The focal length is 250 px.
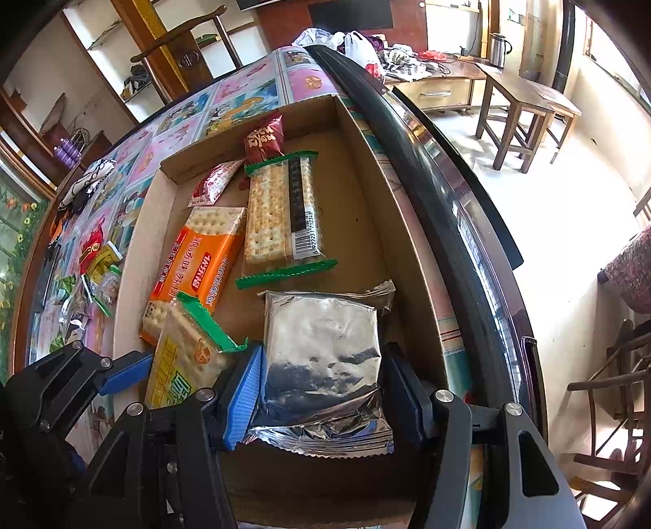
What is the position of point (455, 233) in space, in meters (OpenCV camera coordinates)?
(0.088, -0.022, 0.154)

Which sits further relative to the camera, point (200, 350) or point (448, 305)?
point (448, 305)

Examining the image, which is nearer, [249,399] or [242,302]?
[249,399]

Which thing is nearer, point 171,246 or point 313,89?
point 171,246

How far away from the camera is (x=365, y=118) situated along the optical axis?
237mm

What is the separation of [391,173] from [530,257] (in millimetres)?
1084

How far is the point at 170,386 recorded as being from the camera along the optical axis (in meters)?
0.109

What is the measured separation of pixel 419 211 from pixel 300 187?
0.283ft

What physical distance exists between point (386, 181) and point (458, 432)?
4.97 inches

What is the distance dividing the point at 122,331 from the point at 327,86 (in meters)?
0.365

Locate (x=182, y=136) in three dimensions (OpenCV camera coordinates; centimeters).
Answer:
(-23.7, -21.8, 32.9)

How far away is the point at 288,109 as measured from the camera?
0.673 feet

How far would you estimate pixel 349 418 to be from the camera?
0.095 m

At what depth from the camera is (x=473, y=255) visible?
0.146 meters

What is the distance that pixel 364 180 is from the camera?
17.4 cm

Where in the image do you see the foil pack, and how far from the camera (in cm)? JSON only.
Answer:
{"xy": [322, 358], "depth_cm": 10.4}

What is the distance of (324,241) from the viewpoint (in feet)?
0.534

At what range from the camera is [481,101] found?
1215 millimetres
